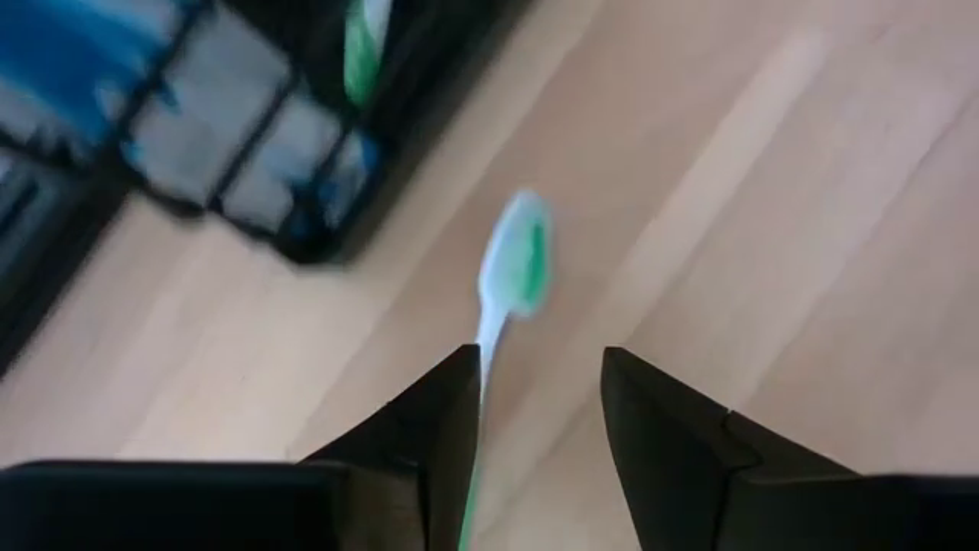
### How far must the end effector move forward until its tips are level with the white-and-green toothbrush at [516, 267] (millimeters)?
35 millimeters.

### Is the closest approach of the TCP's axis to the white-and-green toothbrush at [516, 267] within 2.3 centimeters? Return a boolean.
True

